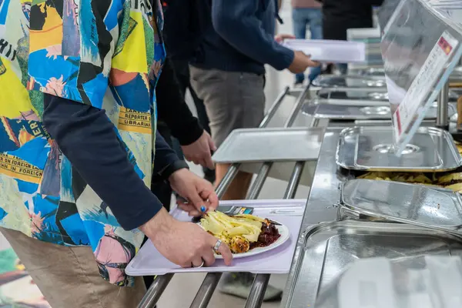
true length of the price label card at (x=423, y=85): 25 cm
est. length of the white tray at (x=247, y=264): 42 cm
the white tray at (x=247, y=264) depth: 196 cm
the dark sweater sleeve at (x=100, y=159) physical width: 11 cm
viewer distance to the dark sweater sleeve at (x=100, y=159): 187 cm
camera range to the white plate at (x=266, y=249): 198 cm
